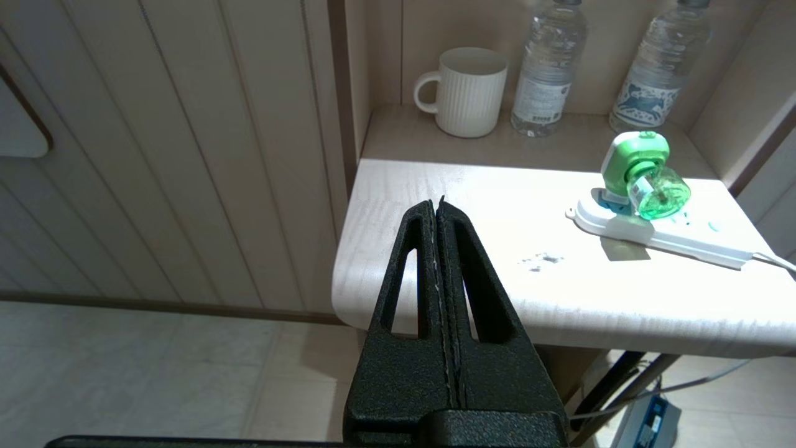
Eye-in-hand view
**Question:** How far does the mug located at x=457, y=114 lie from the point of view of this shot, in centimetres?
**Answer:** Close to 55.2 cm.

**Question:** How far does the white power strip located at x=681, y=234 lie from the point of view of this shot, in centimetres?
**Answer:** Close to 40.9 cm.

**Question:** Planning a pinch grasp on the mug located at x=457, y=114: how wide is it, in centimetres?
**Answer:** My estimate is 11.6 cm.

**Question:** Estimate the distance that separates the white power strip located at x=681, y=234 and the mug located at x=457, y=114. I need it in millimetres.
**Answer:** ~300 mm

